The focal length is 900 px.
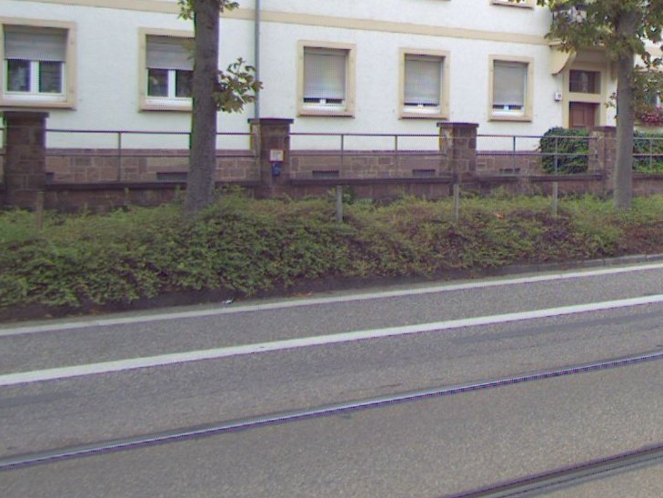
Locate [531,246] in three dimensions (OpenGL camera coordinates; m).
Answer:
(2.46, 0.03, -10.82)

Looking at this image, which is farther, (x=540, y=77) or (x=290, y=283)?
(x=540, y=77)

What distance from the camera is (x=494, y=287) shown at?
29.6 ft

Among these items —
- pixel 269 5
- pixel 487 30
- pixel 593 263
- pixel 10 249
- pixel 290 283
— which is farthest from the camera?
pixel 487 30

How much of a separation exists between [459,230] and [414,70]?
1260 centimetres

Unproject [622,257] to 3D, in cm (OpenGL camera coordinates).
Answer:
(374, -12, -1122)

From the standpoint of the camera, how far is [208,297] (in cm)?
893

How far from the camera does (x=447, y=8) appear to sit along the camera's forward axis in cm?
2245

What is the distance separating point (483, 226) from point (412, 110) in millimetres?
12082

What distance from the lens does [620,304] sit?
7.84 m

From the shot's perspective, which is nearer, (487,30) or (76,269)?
(76,269)

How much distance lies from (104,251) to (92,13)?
1130 centimetres

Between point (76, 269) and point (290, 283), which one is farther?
point (290, 283)

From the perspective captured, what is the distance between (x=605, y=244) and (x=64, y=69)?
1214 cm

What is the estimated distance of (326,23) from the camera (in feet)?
69.1

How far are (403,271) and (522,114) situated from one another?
15033 mm

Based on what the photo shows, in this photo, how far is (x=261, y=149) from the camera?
14325mm

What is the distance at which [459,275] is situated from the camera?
986 cm

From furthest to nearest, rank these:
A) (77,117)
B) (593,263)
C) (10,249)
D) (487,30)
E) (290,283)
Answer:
(487,30)
(77,117)
(593,263)
(290,283)
(10,249)

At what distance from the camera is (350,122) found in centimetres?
2167

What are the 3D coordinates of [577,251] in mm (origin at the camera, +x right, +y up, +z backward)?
(3097, -43, -11084)

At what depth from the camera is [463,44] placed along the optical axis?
74.7ft

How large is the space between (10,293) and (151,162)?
11.7 meters
